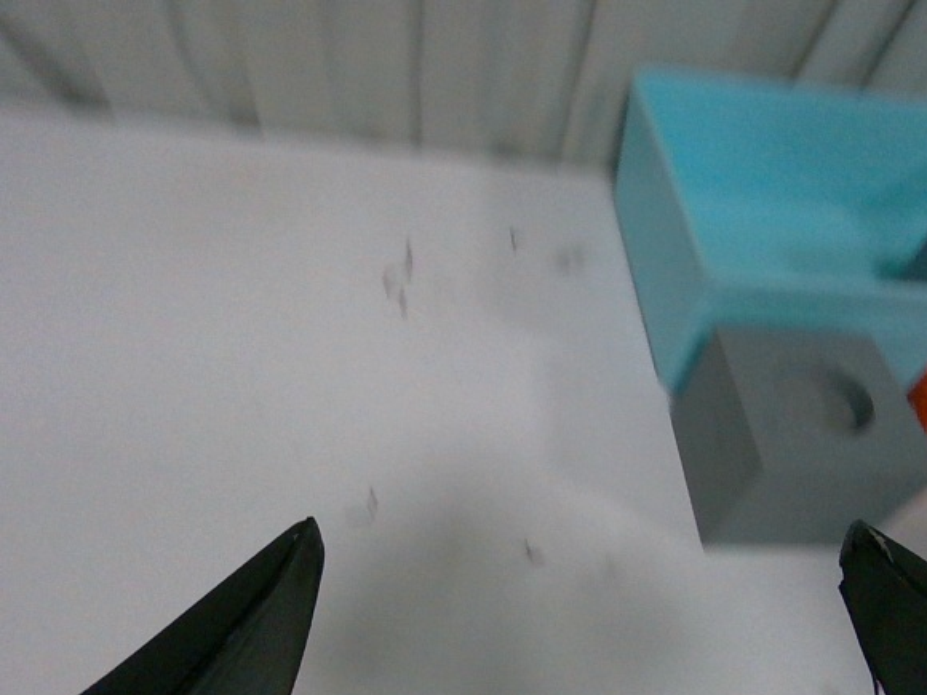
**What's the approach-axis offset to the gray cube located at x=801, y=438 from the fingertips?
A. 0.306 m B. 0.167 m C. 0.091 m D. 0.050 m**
B.

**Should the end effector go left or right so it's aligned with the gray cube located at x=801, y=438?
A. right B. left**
A.

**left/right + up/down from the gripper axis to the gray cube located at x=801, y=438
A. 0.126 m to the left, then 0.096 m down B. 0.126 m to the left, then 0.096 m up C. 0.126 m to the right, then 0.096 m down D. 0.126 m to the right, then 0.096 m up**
C.

